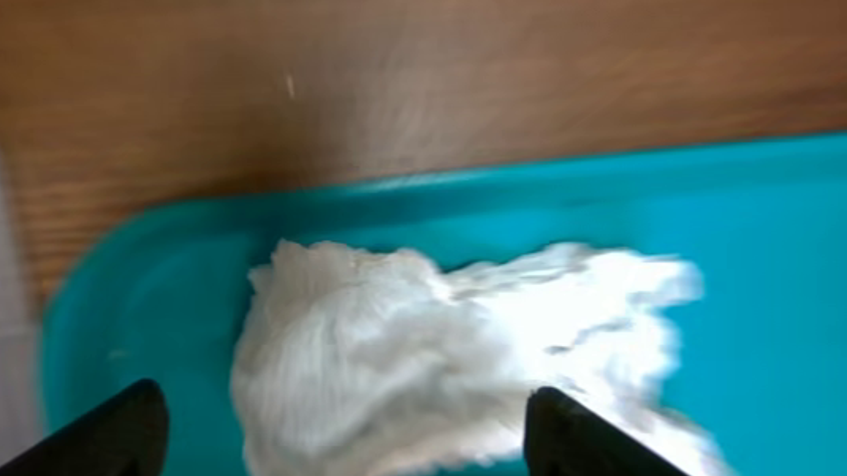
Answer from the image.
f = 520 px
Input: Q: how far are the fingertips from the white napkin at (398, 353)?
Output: About 3.6 centimetres straight-line.
